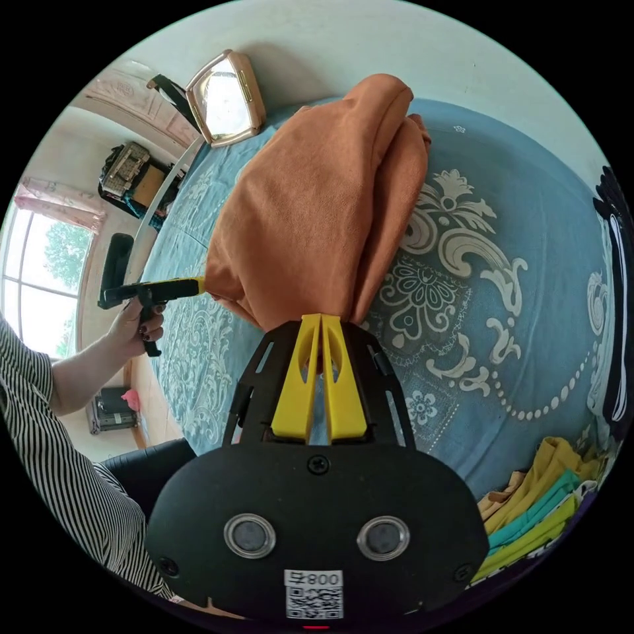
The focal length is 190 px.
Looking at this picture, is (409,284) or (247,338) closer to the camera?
(409,284)

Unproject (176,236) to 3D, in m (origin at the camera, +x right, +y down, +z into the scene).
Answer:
(-0.709, -0.428, 0.699)

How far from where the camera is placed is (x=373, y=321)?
0.969ft

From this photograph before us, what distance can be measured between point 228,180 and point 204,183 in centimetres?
27.0

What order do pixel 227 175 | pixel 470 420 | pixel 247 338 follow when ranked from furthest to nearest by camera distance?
pixel 227 175
pixel 247 338
pixel 470 420

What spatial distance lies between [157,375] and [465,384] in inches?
39.83

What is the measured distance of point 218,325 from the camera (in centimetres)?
45.7

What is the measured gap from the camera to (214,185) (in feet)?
2.001

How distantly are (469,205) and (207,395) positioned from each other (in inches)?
29.95

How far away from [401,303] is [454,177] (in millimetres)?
292

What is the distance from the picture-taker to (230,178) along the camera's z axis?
1.845ft

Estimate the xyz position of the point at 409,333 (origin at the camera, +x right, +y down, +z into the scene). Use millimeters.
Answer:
(138, 15, 270)

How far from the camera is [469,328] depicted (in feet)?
0.758

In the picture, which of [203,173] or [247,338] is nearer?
[247,338]

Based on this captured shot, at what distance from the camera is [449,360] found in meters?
0.239

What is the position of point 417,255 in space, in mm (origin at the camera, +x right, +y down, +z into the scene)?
(162, -113, 275)

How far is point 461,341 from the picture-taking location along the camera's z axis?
0.770 feet

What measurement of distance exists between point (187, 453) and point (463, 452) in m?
0.845

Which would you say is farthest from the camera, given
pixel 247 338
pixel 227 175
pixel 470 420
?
pixel 227 175

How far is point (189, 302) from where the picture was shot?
1.772 feet

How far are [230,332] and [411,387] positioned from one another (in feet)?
1.353

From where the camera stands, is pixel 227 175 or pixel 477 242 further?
pixel 227 175

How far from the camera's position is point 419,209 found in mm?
272
